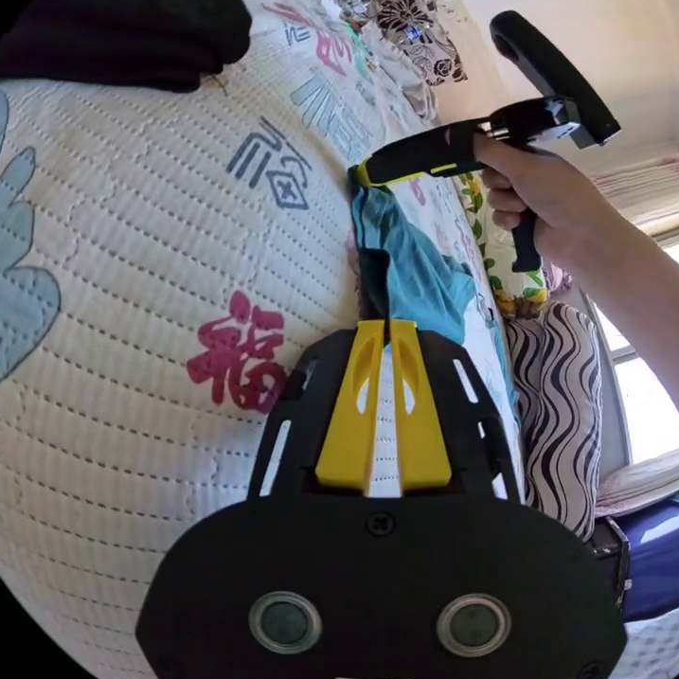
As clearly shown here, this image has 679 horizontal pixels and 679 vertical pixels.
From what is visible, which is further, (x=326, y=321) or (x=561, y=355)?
(x=561, y=355)

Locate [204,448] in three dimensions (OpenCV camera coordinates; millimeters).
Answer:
(-55, 43, 97)

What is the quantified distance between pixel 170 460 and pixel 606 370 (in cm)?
165.5

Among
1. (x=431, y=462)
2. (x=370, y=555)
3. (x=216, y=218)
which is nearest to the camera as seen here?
(x=370, y=555)

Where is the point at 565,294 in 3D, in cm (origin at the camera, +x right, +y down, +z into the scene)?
(130.4, -24.5, 115.8)

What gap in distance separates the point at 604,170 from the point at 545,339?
1.549 metres

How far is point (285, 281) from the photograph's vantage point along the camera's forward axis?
146 mm

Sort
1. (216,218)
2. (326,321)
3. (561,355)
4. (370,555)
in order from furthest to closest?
(561,355) > (326,321) > (216,218) > (370,555)

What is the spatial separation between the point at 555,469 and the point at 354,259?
0.927 meters

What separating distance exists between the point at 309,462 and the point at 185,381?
62mm

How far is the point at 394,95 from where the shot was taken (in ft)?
1.952

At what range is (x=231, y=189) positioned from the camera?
12.7 cm

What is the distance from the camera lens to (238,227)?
12.8 centimetres

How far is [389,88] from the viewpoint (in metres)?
0.570

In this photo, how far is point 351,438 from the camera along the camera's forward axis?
74mm

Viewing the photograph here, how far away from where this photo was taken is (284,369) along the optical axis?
13.4 cm

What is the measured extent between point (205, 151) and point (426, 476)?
17.6 cm

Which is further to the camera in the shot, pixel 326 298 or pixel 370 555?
pixel 326 298

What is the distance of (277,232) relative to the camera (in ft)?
0.484

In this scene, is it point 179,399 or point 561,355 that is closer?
point 179,399

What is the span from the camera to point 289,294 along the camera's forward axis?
0.147 m

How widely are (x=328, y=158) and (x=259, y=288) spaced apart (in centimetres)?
15.5

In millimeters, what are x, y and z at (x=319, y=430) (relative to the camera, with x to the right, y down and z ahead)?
(-6, 27, 76)
